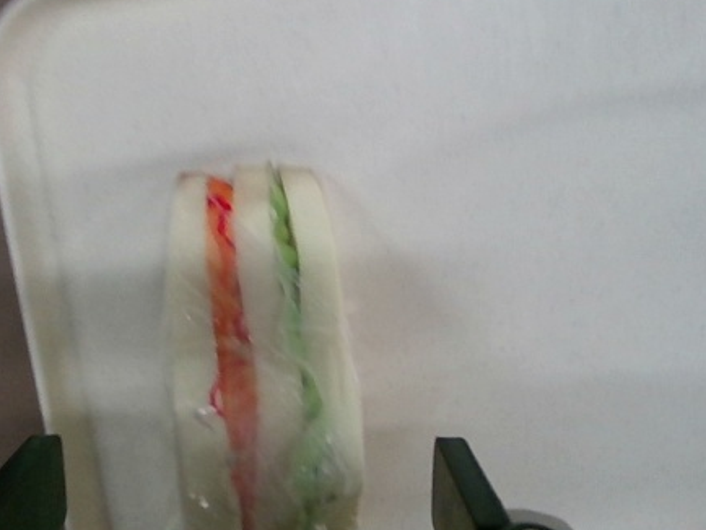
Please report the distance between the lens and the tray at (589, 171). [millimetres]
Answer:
Estimated at 210 millimetres.
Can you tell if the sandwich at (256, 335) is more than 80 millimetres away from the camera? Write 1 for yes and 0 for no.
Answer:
1
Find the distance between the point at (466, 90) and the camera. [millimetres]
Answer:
Its depth is about 206 millimetres.
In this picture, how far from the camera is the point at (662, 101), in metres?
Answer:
That's 0.205 metres.
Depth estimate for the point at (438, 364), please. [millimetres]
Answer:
I'd say 222 millimetres.
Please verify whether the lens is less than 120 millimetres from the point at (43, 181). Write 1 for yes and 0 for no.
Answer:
0
